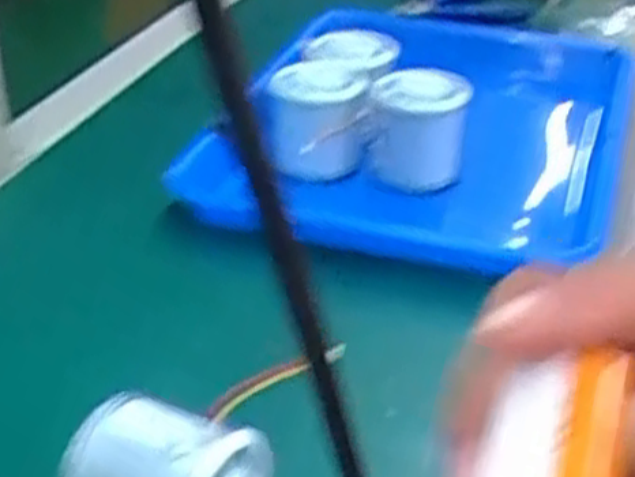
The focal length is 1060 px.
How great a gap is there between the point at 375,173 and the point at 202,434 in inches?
12.11

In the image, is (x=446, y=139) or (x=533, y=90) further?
(x=533, y=90)

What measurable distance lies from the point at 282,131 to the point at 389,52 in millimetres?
102

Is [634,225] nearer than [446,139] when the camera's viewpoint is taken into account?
No

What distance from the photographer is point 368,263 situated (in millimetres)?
594

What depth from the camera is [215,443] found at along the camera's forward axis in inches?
14.96

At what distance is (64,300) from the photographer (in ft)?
2.248

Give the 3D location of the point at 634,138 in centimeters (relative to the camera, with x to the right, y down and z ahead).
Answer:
(24.3, -7.7, 81.7)

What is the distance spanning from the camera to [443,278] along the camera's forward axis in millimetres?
587

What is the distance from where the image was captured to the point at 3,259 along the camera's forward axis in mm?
673

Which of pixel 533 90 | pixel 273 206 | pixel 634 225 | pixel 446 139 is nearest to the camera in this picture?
pixel 273 206

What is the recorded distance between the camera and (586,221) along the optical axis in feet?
2.915

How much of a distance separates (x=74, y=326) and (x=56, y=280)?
3.3 cm

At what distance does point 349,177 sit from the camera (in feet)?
2.175

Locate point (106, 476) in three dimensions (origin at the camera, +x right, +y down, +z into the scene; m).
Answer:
(-0.076, 0.086, 0.382)

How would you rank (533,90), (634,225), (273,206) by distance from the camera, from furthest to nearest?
(634,225) → (533,90) → (273,206)

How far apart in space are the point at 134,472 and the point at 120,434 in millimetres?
15

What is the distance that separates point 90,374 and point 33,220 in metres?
0.110

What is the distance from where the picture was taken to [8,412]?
0.683 metres

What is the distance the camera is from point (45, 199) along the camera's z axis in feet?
2.173

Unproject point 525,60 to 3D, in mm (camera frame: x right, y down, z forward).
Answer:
(157, -135, 811)

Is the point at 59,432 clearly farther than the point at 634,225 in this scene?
No

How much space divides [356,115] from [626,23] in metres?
0.405
